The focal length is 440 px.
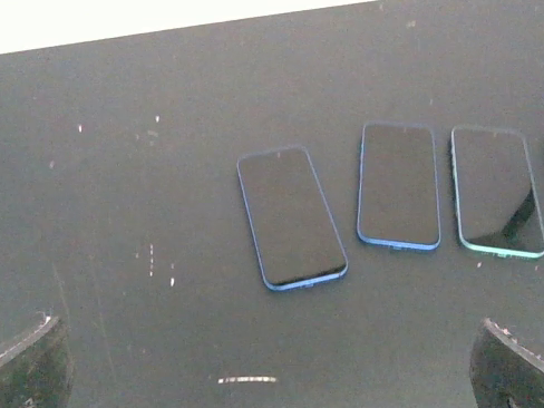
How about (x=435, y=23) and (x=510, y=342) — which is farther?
(x=435, y=23)

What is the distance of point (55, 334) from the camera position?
0.291 ft

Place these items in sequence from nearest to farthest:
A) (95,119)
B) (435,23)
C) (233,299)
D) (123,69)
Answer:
(233,299) < (95,119) < (123,69) < (435,23)

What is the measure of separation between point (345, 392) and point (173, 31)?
0.496 m

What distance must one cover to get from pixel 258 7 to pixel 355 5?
13.8 centimetres

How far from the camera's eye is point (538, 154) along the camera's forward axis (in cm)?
43.9

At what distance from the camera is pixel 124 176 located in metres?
0.432

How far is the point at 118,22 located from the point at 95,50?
58mm

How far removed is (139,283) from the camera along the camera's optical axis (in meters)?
0.362

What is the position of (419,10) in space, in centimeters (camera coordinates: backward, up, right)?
(-60.5, 27.0, 20.6)

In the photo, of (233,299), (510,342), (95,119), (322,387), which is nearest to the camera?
(510,342)

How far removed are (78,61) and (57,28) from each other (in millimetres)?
74

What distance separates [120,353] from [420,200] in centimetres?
28.4

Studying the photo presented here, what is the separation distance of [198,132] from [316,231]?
174 millimetres

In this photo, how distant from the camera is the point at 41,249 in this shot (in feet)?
1.259

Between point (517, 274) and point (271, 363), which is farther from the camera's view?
point (517, 274)

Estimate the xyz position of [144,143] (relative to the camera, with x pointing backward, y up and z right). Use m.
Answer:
(-0.459, 0.064, -0.134)

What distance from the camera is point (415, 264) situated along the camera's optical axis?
1.206 feet

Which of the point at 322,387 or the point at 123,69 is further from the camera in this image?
the point at 123,69

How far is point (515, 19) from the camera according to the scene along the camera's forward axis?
1.923ft

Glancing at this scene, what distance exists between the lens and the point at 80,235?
0.392 metres

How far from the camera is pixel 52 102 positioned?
50.5 centimetres

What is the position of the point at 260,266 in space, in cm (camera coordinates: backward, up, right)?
(-36.6, -5.2, -1.0)
